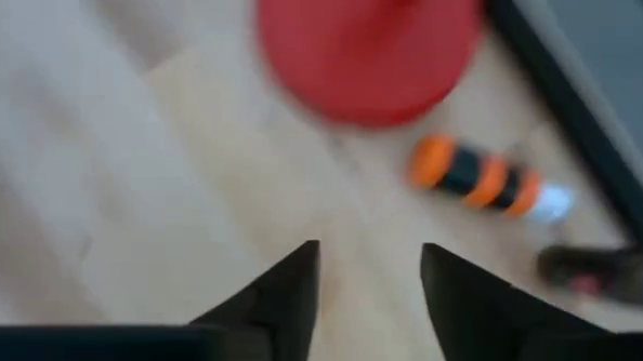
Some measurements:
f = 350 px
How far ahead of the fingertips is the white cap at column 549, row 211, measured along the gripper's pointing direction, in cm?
Approx. 12.2 cm.
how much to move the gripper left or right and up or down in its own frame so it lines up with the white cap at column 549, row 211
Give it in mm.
The gripper should go 130 mm right and 36 mm down.
